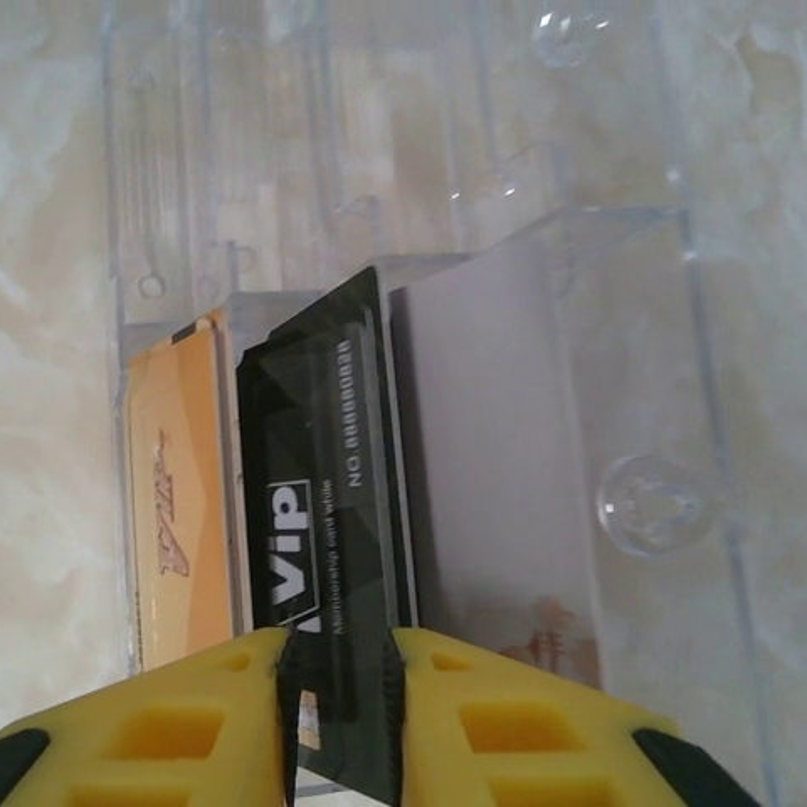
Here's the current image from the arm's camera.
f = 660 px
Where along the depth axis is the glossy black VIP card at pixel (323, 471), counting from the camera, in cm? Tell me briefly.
Approximately 13.1 centimeters.
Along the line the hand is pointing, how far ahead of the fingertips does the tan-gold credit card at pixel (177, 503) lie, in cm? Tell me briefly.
Roughly 5.6 centimeters ahead of the tips.
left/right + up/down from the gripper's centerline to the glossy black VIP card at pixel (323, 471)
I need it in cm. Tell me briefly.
0.4 centimeters left and 0.5 centimeters up, roughly.
